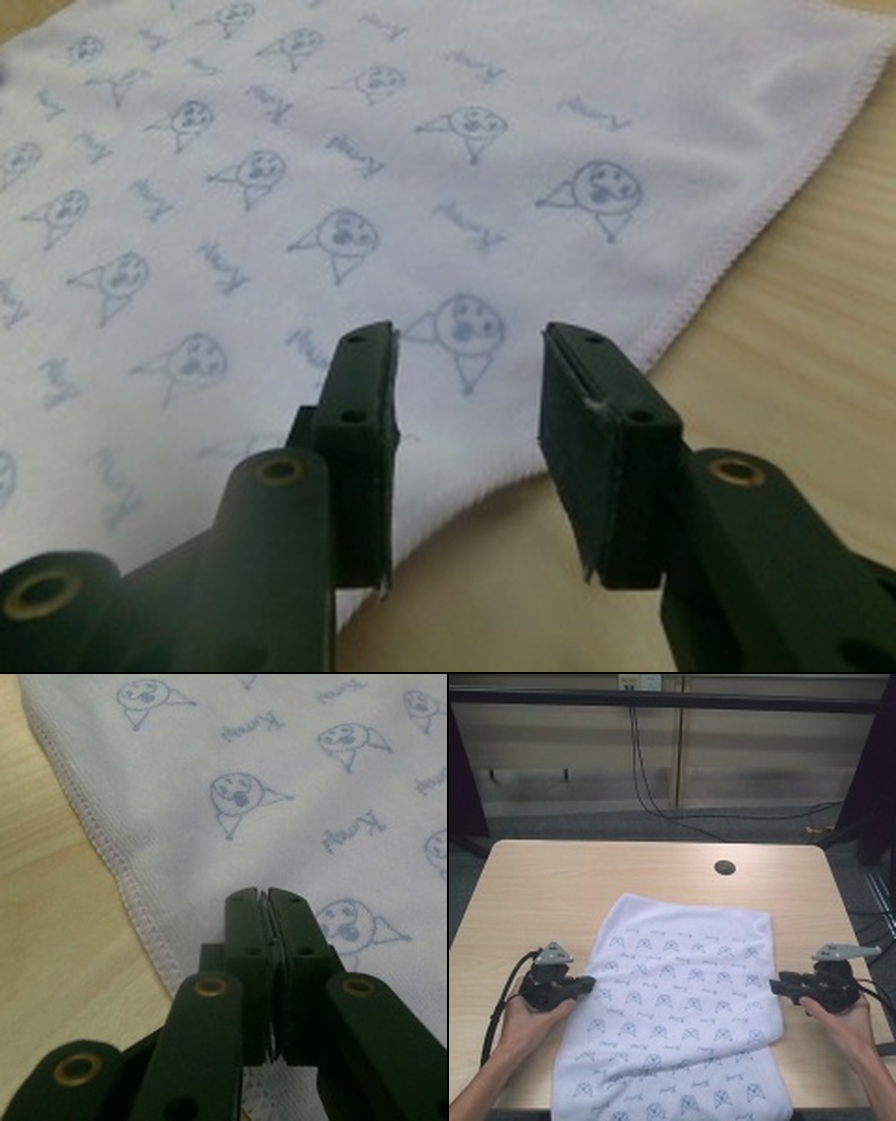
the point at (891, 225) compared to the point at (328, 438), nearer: point at (328, 438)
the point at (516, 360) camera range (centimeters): 15.5
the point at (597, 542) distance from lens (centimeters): 7.9
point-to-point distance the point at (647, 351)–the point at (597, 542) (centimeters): 7.6
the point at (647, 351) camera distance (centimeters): 14.7
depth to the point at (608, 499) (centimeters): 7.6
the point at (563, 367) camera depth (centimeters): 9.1
